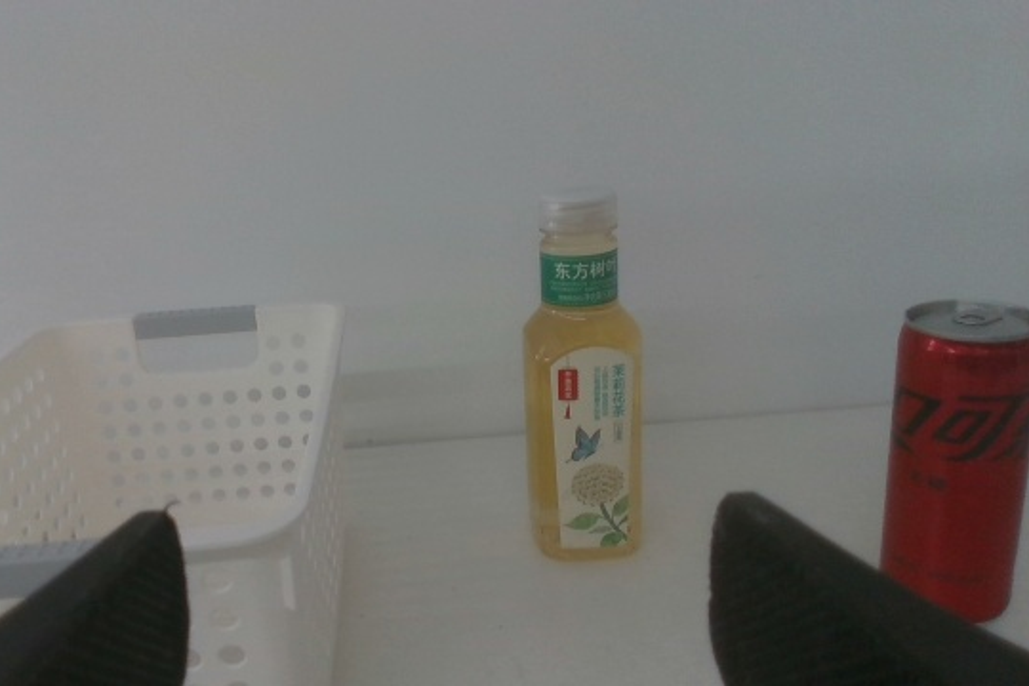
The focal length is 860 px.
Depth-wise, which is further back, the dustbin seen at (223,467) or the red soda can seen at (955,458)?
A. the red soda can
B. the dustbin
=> B
